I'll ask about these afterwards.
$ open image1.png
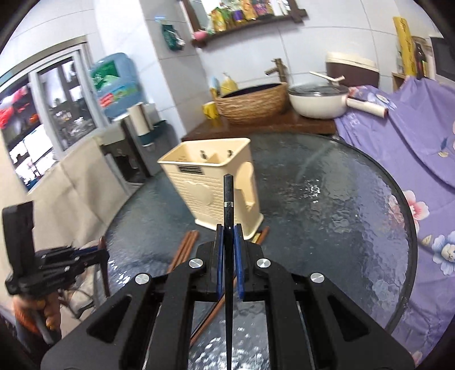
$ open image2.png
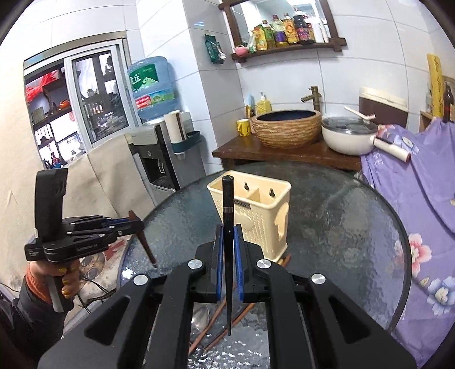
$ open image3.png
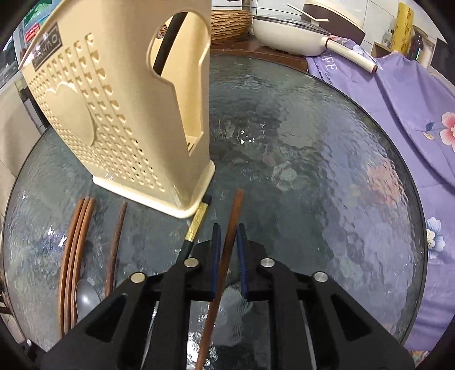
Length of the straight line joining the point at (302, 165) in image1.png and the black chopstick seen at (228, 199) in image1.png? approx. 0.364 meters
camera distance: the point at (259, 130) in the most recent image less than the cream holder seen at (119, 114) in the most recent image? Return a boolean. false
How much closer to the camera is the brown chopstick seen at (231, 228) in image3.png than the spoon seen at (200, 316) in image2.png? 0.120 meters
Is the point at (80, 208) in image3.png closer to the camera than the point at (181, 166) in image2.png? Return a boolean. true
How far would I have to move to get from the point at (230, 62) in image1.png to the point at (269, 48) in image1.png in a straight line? approx. 0.287 meters
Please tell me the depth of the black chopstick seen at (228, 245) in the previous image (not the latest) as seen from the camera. approx. 0.117 meters
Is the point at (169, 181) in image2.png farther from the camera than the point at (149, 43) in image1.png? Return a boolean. true
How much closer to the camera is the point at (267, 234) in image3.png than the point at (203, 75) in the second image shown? 0.746 meters
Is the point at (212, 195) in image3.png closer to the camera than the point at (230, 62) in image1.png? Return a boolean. true
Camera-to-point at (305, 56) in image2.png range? approx. 0.804 meters
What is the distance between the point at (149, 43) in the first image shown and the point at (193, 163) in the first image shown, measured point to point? approx. 0.959 meters
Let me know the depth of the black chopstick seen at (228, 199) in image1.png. approx. 0.114 meters
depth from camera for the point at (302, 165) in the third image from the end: approx. 0.419 meters
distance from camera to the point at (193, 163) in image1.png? approx. 0.227 meters
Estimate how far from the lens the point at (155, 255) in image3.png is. approx. 0.121 meters
